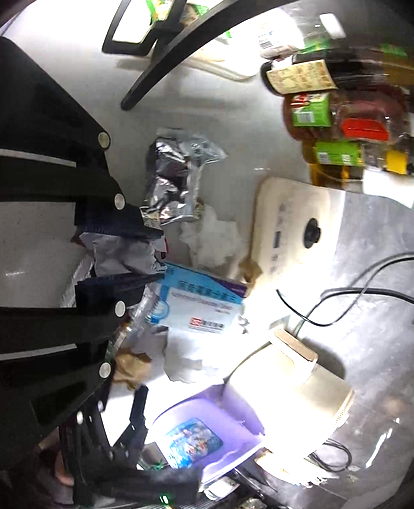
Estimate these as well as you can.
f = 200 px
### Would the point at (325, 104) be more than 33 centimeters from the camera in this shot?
no

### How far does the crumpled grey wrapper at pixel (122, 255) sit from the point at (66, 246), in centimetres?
8.3 centimeters

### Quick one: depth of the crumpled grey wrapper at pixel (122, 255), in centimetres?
10.3 centimeters

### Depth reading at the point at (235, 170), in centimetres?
22.4 centimeters

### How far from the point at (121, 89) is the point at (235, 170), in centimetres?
15.6 centimeters

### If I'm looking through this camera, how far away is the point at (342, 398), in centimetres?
25.2 centimeters

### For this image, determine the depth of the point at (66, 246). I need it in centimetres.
14.1 centimeters

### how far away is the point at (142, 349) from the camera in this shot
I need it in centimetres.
22.3 centimeters

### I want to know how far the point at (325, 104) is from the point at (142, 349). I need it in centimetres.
39.8 centimeters

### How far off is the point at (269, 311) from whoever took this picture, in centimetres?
38.4 centimeters

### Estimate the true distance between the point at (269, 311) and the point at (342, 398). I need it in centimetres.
25.2 centimeters

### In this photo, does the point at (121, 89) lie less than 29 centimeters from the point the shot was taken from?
yes

